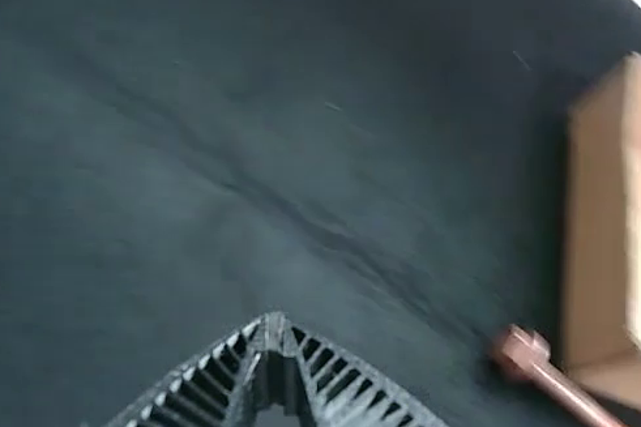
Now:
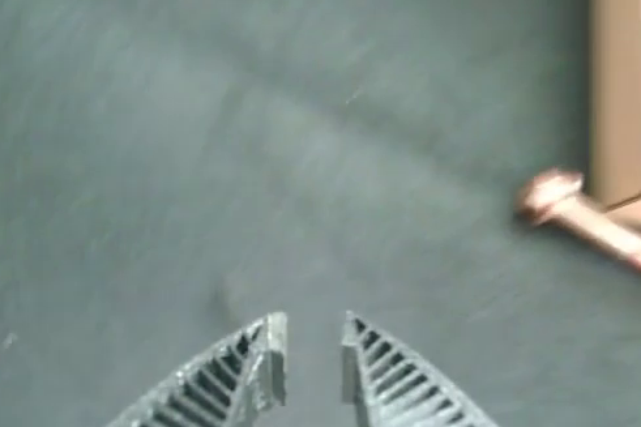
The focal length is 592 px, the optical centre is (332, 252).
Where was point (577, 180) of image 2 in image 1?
[542, 343]
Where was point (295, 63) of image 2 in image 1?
[286, 187]
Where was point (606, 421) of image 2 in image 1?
out of view
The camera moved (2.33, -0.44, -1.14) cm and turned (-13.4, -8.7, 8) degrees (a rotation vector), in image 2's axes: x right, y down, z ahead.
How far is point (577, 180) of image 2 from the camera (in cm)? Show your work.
Same point in image 1: (542, 343)
Lens distortion: small
Without the rotation = (542, 343) rotated by (13.4, 8.7, -8) degrees = (651, 167)
Disparity in x = 651 − 577 = 74 px
Pixels from centre = 651 − 332 = 319 px
Depth = (focal length × move right − pixels from centre × move ahead) ÷ disparity = (592 × 2.33 − 319 × (-1.14)) ÷ 74 = (1379.36 − (-363.66)) ÷ 74 = 1743.02 ÷ 74 = 23.6 cm
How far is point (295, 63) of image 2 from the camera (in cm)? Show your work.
Same point in image 1: (286, 187)
Lens distortion: small
Without the rotation = (286, 187) rotated by (13.4, 8.7, -8) degrees = (357, 42)
Disparity in x = 357 − 295 = 62 px
Pixels from centre = 357 − 332 = 25 px
Depth = (focal length × move right − pixels from centre × move ahead) ÷ disparity = (592 × 2.33 − 25 × (-1.14)) ÷ 62 = (1379.36 − (-28.5)) ÷ 62 = 1407.86 ÷ 62 = 22.7 cm
